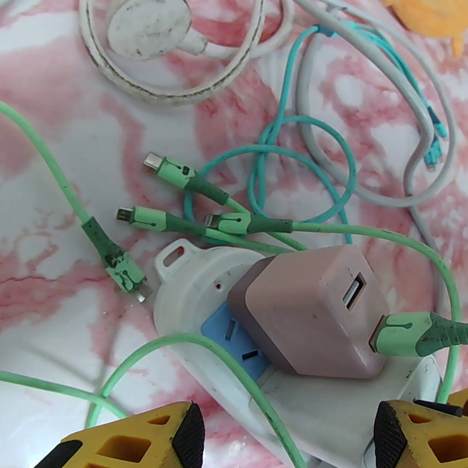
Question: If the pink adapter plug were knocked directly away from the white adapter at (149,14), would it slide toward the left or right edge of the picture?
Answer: Right

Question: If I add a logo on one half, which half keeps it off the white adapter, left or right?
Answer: Right

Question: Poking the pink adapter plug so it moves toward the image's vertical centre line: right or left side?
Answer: Right

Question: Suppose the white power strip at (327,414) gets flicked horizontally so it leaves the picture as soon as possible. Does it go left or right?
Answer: Right

